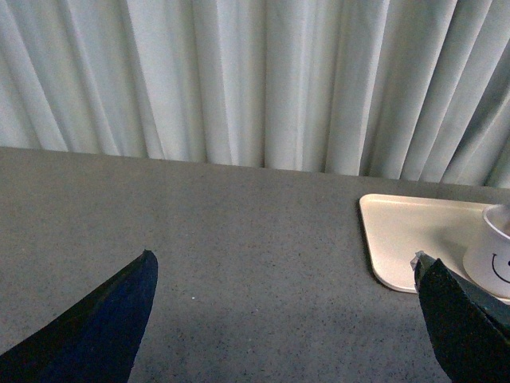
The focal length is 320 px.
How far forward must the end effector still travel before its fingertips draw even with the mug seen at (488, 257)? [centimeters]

Roughly 22.9 cm

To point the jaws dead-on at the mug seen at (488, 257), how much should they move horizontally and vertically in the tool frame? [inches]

Right by 11.3 in, down by 7.7 in

